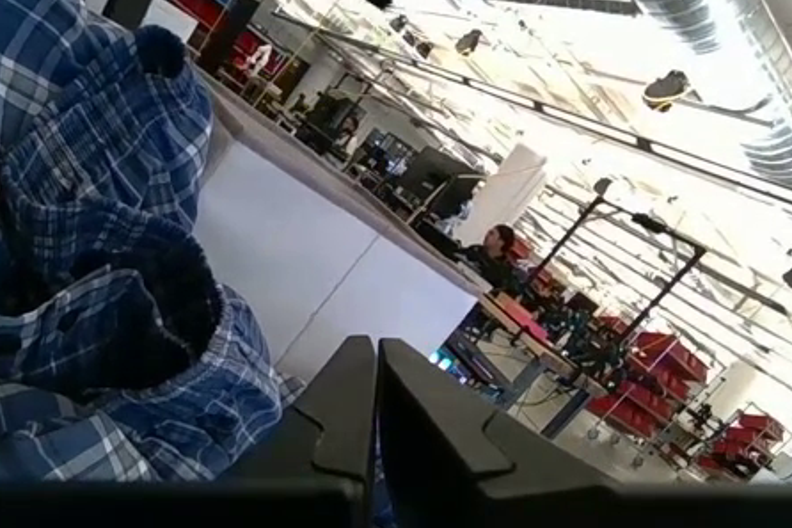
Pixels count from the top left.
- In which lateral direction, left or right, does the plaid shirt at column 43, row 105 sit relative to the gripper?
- left
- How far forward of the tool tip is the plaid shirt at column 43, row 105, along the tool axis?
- roughly 143 millimeters
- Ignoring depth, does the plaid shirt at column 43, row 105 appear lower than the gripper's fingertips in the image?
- no
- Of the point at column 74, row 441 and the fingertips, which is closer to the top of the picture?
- the fingertips
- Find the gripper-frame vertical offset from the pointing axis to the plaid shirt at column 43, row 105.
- 35 millimeters up
